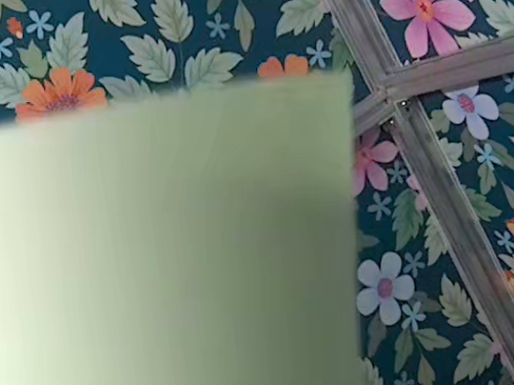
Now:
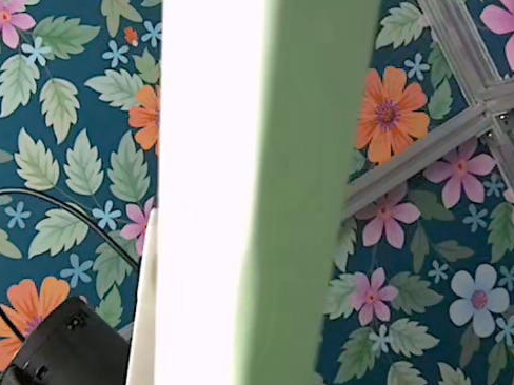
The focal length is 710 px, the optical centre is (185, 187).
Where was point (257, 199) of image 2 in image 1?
moved
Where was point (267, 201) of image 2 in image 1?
moved
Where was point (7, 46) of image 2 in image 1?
out of view
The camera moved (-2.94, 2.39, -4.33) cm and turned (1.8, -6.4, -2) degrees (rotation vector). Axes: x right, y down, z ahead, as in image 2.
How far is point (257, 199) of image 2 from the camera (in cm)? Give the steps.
In image 1: it moved, so can't triangulate
Depth ≈ 7.1 cm
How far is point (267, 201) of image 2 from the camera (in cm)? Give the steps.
In image 1: it moved, so can't triangulate
Depth ≈ 7.1 cm
